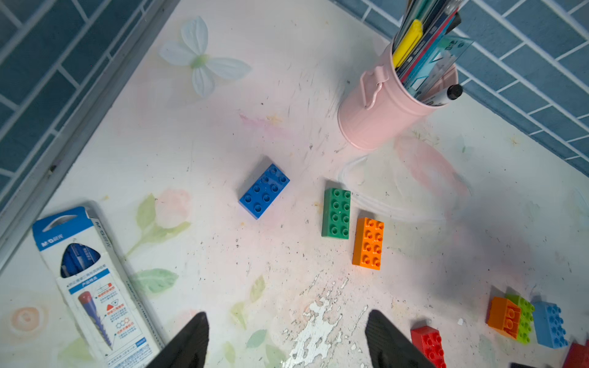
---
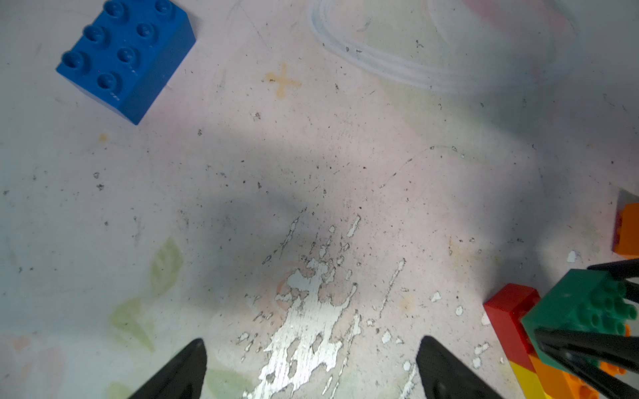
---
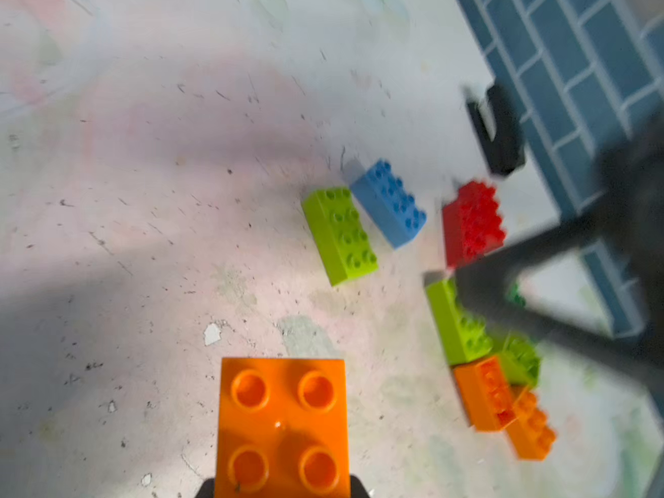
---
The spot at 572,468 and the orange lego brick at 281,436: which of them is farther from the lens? spot at 572,468
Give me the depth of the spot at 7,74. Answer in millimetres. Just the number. 167
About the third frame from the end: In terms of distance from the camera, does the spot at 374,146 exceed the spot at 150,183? yes
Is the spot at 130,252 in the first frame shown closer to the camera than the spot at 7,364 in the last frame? no
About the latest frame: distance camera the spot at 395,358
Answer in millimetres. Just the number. 264
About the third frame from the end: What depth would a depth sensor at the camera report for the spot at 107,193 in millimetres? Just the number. 246
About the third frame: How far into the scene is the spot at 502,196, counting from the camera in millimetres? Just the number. 482
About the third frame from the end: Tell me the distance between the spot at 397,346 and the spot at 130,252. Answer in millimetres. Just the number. 278
